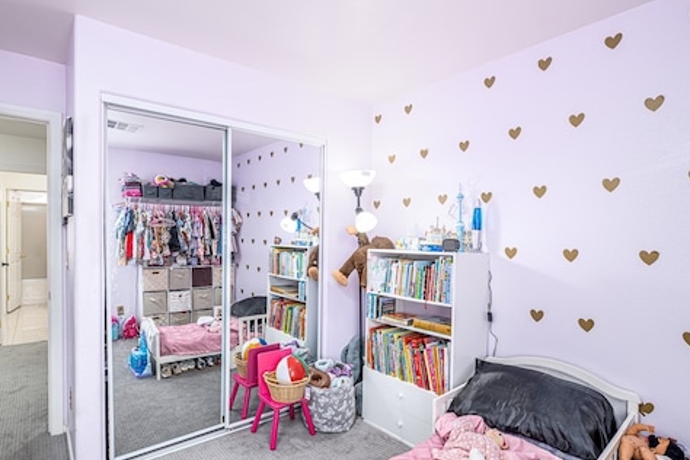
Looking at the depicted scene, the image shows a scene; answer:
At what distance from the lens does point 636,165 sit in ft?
6.73

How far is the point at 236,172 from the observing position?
2.79 m

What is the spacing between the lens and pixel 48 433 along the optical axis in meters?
2.67

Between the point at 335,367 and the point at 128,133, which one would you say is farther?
the point at 335,367

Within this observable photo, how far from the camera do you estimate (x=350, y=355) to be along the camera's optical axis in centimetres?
321

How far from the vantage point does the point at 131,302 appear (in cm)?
252

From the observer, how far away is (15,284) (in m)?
6.91

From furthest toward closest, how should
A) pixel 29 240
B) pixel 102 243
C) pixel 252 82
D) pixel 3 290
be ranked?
pixel 29 240 → pixel 3 290 → pixel 252 82 → pixel 102 243

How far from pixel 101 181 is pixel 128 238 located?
442mm

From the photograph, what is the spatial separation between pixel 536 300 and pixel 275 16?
2.17 meters

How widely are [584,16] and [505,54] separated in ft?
1.59

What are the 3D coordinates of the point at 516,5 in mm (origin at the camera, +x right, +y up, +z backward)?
(840, 1099, -2065)

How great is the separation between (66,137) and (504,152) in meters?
2.67

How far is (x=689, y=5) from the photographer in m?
1.94

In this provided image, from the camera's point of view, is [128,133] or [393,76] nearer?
[128,133]

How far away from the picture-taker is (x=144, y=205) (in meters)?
2.64

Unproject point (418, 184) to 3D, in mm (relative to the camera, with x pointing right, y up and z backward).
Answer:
(557, 340, -3091)

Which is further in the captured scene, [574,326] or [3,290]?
[3,290]

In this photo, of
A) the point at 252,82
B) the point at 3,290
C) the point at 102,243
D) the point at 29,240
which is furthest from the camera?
the point at 29,240

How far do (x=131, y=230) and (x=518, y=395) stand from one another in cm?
247

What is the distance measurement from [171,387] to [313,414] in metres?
1.05

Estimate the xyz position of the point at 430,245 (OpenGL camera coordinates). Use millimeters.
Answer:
(559, -108, -2648)

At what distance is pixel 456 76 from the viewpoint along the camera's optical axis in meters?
2.89
